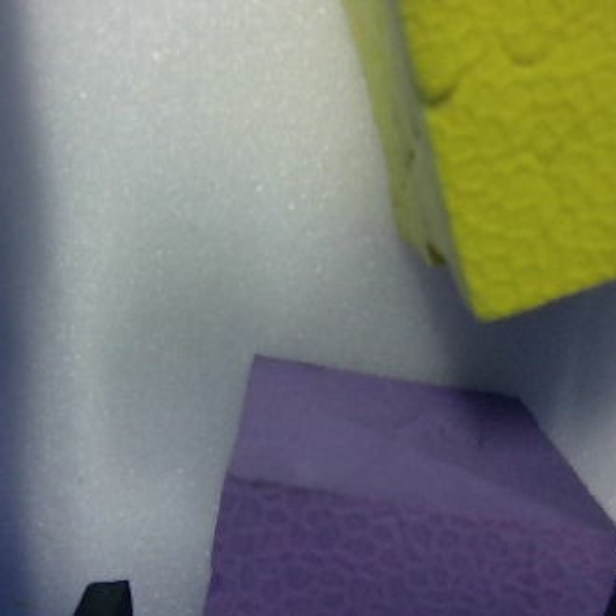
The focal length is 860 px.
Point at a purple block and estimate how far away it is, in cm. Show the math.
Pixel: (415, 559)
Edges: (212, 549), (601, 611)
Size in pixels = sqrt((601 - 212)^2 + (611 - 549)^2) = 394 px
True size: about 6.0 cm
Distance from the camera = focal length * true size / size in pixels = 860 * 6.0 / 394 = 13.1 cm
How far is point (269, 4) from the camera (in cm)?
16.4
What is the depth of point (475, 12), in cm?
10.7
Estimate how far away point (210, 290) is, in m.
0.18
